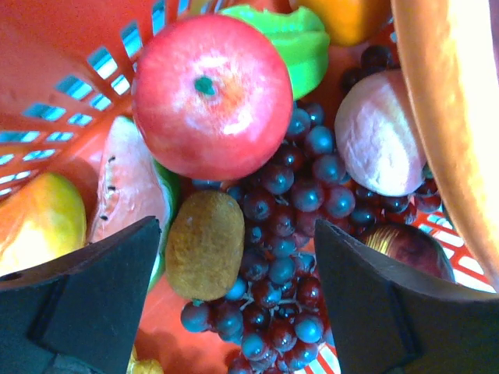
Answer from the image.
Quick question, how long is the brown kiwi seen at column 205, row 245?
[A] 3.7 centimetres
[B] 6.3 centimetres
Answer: [B] 6.3 centimetres
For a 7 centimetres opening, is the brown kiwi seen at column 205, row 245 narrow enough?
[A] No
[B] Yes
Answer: [B] Yes
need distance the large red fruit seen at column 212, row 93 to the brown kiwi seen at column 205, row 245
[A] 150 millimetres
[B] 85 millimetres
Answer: [B] 85 millimetres
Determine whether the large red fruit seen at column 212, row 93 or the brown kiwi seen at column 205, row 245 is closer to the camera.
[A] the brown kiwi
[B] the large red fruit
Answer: [B] the large red fruit
